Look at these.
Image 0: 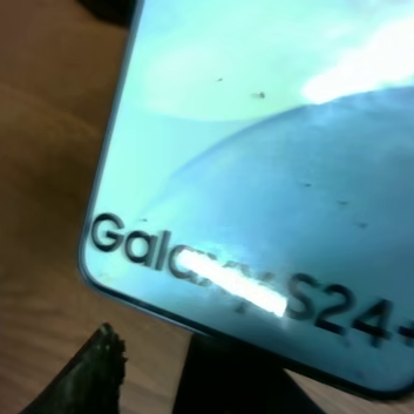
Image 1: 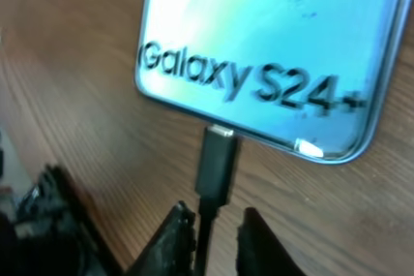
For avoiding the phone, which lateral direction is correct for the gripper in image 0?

left

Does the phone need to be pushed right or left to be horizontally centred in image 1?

left

